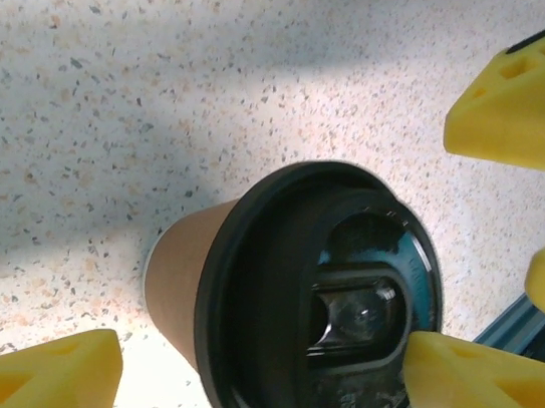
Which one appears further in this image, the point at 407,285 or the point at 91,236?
the point at 91,236

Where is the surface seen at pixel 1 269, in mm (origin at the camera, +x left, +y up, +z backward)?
(102, -25, -142)

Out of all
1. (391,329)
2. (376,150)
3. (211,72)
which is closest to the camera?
(391,329)

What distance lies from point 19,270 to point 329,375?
12.2 cm

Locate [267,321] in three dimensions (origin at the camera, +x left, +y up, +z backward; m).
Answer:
(0.001, -0.027, -0.090)

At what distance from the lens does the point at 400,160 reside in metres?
0.290

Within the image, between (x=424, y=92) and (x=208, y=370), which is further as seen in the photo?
(x=424, y=92)

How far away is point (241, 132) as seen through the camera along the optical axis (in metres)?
0.208

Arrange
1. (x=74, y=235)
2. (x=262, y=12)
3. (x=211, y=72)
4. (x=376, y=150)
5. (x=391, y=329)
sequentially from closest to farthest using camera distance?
(x=391, y=329), (x=74, y=235), (x=211, y=72), (x=262, y=12), (x=376, y=150)

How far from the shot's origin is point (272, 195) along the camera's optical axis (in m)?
0.103

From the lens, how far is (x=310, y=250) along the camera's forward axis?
0.092 meters

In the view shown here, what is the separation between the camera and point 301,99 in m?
0.235

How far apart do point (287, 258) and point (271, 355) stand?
0.074ft

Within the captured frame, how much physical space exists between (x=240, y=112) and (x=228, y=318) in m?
0.136

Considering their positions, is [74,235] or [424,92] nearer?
[74,235]

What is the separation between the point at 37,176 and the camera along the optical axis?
15.0 centimetres

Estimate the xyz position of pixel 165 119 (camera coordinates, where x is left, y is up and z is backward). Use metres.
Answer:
(0.051, 0.040, -0.183)

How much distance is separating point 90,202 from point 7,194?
3.0 cm

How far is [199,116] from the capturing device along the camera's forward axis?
194 mm

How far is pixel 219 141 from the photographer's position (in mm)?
200

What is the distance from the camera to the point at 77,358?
0.240 feet

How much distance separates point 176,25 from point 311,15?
9.4 cm
